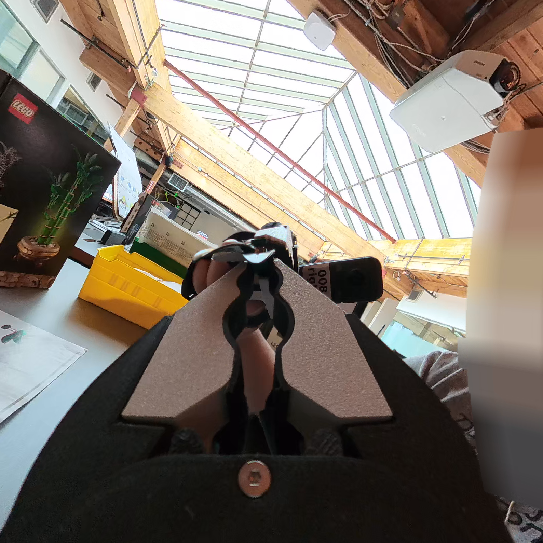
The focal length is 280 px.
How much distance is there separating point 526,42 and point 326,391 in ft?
10.883

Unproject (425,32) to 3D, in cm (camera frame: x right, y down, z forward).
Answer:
(123.1, -189.9, 237.6)

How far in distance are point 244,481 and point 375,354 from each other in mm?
49

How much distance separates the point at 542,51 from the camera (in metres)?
2.205

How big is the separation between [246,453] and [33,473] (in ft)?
1.154

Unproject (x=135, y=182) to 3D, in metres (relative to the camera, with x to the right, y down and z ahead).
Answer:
(-0.738, -0.469, 1.493)

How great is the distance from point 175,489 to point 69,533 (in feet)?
0.054

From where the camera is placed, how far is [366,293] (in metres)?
0.277

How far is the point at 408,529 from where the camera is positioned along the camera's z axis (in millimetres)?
42

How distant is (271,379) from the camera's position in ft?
1.212

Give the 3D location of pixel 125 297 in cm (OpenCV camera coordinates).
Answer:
(-29.3, 5.5, 53.9)

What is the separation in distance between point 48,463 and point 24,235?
1.578 feet

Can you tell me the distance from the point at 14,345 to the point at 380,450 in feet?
1.331

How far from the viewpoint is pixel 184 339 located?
0.275ft

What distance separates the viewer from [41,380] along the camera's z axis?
0.914 ft

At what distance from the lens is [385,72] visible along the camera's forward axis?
7.764 feet

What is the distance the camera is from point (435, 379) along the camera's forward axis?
1.285 feet

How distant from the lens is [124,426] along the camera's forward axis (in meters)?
0.060
